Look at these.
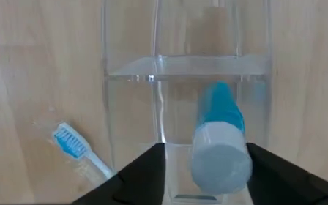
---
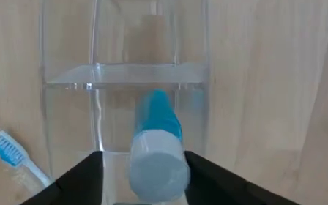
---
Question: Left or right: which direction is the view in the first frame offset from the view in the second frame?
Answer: left

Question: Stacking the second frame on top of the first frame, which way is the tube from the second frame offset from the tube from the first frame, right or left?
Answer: left

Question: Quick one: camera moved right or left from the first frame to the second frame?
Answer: right

